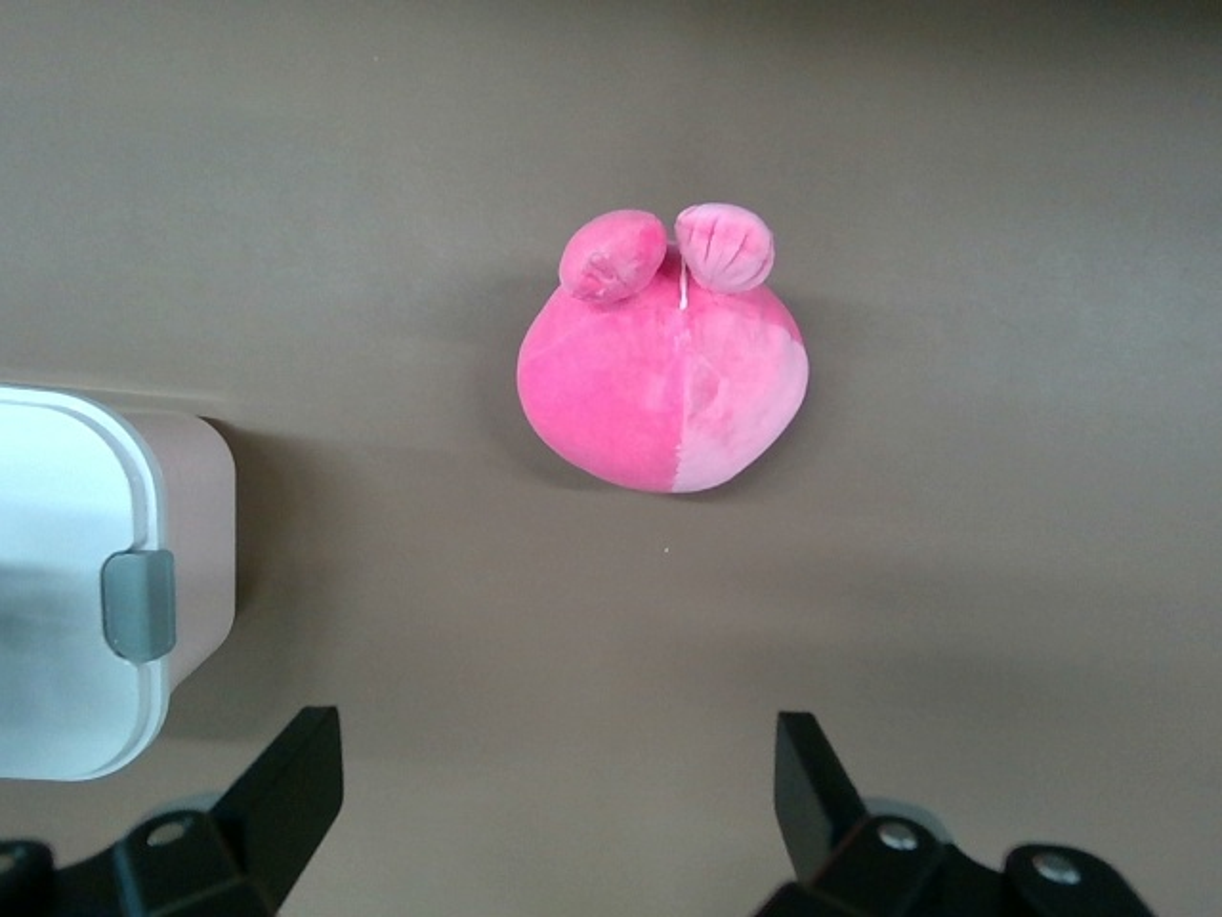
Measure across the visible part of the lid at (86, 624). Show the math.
Physical size ≈ 22.6 cm
Edges: (86, 402), (86, 776)
Size in pixels = 776 - 402 = 374 px
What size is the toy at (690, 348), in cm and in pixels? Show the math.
Physical size ≈ 17.8 cm
Edges: (522, 348), (802, 348)
Size in pixels = 802 - 522 = 280 px
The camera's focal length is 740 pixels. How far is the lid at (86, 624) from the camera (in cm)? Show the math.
Distance = focal length · physical size / size in pixels = 740 · 22.6 / 374 = 44.7 cm
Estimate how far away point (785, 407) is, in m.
0.474
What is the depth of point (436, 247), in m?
0.549
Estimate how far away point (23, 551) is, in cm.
41.9
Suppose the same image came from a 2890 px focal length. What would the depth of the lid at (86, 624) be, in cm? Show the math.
Distance = focal length · physical size / size in pixels = 2890 · 22.6 / 374 = 174.6 cm
